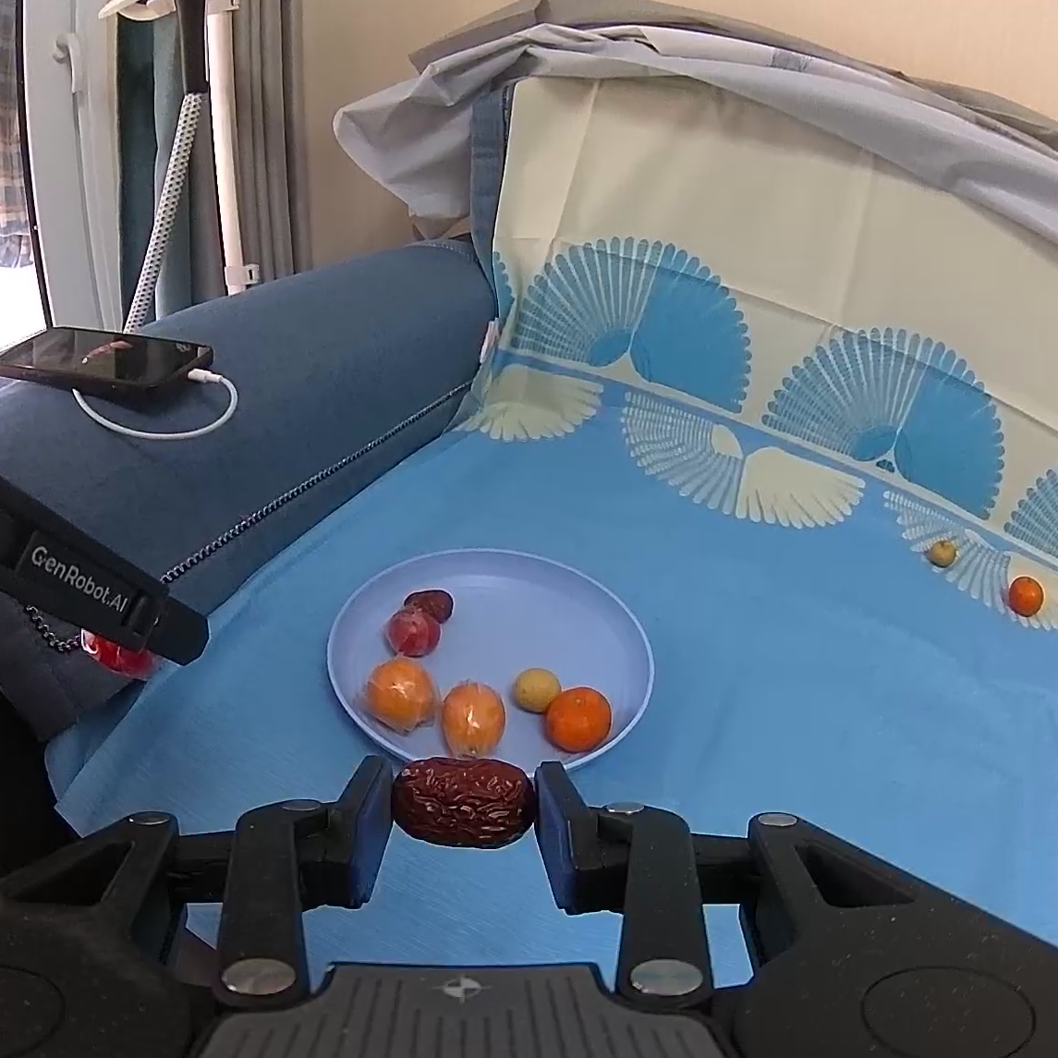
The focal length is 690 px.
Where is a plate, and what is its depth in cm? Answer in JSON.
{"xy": [524, 610], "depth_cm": 47.6}
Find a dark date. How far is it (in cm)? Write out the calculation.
Pixel: (447, 802)
Edges: (461, 845), (464, 759)
Apparent span = sqrt((464 - 461)**2 + (845 - 759)**2) = 86 px
Real span ~ 1.8 cm
Distance = focal length * real span / apparent span = 690 * 1.8 / 86 = 14.4 cm
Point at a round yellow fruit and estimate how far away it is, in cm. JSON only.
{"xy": [534, 689], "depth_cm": 40.2}
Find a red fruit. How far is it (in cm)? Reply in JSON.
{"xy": [411, 631], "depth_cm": 42.9}
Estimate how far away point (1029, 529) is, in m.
0.56
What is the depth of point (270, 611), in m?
0.46
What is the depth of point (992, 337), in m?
0.51
